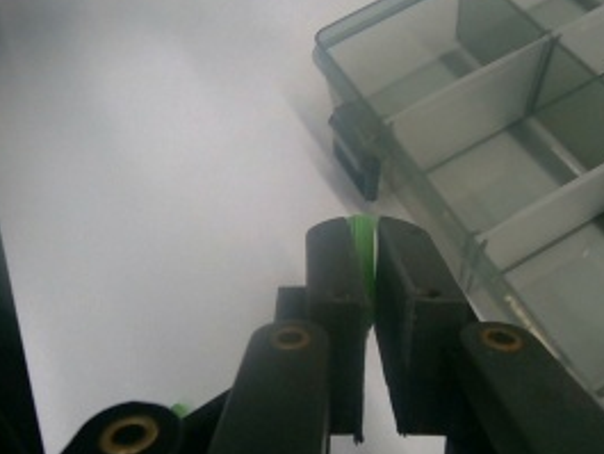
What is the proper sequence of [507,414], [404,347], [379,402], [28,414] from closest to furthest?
[507,414]
[404,347]
[379,402]
[28,414]

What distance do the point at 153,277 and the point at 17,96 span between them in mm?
141

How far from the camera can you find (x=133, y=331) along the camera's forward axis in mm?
188

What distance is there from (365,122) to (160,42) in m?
0.147

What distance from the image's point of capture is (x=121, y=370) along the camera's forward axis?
18.1 centimetres

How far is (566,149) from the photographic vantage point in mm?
181

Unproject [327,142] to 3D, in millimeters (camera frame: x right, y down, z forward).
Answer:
(11, -35, 209)

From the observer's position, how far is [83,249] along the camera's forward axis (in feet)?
0.688

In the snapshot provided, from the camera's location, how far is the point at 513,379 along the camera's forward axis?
6.0cm

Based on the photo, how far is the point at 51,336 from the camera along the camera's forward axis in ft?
0.637

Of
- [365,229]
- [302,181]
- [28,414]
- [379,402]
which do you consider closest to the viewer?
[365,229]

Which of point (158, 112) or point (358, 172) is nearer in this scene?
point (358, 172)

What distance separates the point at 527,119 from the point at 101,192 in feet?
0.594

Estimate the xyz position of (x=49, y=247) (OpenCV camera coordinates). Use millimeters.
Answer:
(-108, 9, 214)

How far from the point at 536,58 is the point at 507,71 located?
1.1 centimetres

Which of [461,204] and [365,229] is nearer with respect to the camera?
[365,229]

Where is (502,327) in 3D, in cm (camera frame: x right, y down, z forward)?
(2.9, 1.5, 7.1)

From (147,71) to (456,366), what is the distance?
22.9 centimetres

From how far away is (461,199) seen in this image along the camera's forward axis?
18.2 centimetres

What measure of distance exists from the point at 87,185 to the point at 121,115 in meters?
0.040

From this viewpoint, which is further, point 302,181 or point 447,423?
point 302,181

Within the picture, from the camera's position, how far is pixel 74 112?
24.8cm

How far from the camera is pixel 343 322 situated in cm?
7.6
